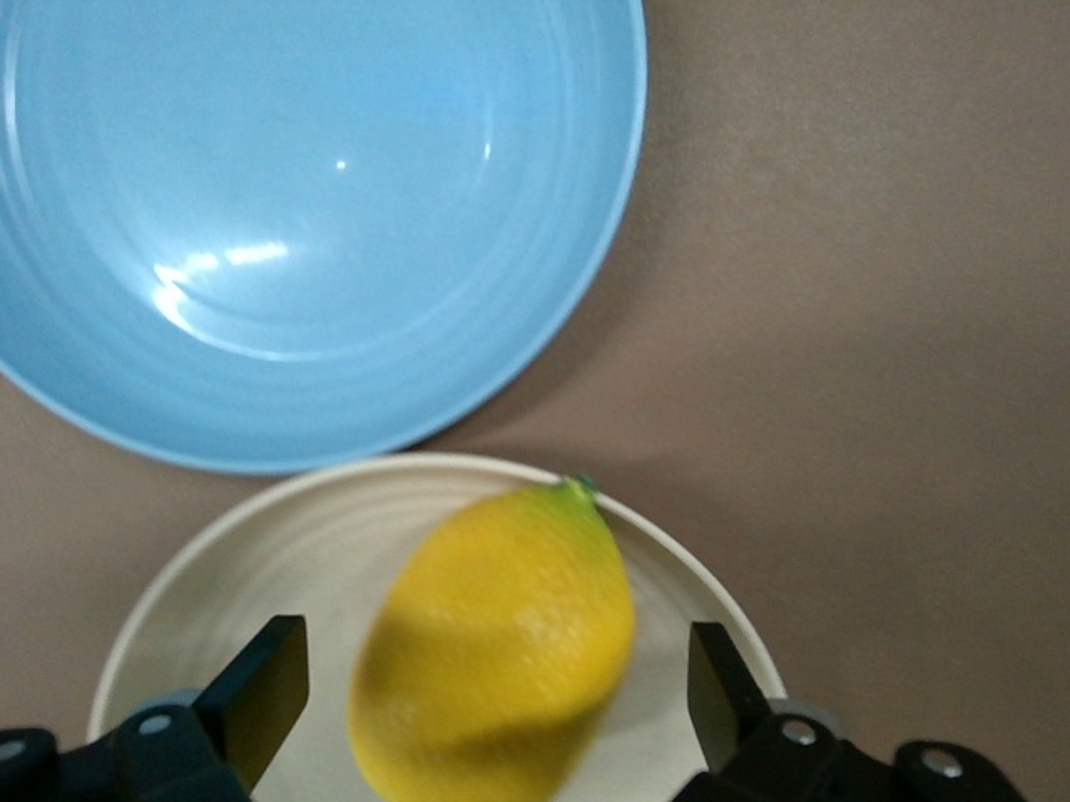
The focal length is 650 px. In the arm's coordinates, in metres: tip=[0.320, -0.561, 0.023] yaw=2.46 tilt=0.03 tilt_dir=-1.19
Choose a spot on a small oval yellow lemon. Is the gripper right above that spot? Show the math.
Small oval yellow lemon: pixel (497, 660)
Spot straight below the gripper: (499, 652)
Offset right in the picture ≈ 0.002 m
Offset up in the picture ≈ 0.013 m
Picture right, in the arm's axes = (cos(yaw), sin(yaw)) = (cos(2.46), sin(2.46)) = (-0.777, 0.630)
Picture up, in the arm's axes = (-sin(yaw), cos(yaw)) = (-0.630, -0.777)
Move = offset right * picture right + offset up * picture up = 0.002 * (-0.777, 0.630) + 0.013 * (-0.630, -0.777) = (-0.010, -0.009) m
Goal = tip + move = (0.320, -0.561) + (-0.010, -0.009) = (0.310, -0.570) m
Length of the move = sqrt((-0.010)^2 + (-0.009)^2) = 0.013 m
Lined up (within 0.02 m)? 0.013 < 0.02, so yes
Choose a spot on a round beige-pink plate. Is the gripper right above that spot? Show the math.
Round beige-pink plate: pixel (320, 552)
Spot straight below the gripper: (499, 652)
Offset right in the picture ≈ -0.050 m
Offset up in the picture ≈ 0.022 m
Picture right, in the arm's axes = (cos(yaw), sin(yaw)) = (cos(2.46), sin(2.46)) = (-0.777, 0.630)
Picture up, in the arm's axes = (-sin(yaw), cos(yaw)) = (-0.630, -0.777)
Move = offset right * picture right + offset up * picture up = -0.050 * (-0.777, 0.630) + 0.022 * (-0.630, -0.777) = (0.025, -0.049) m
Goal = tip + move = (0.320, -0.561) + (0.025, -0.049) = (0.345, -0.610) m
Length of the move = sqrt(0.025^2 + (-0.049)^2) = 0.055 m
Lined up (within 0.02 m)? 0.055 >= 0.02, so no
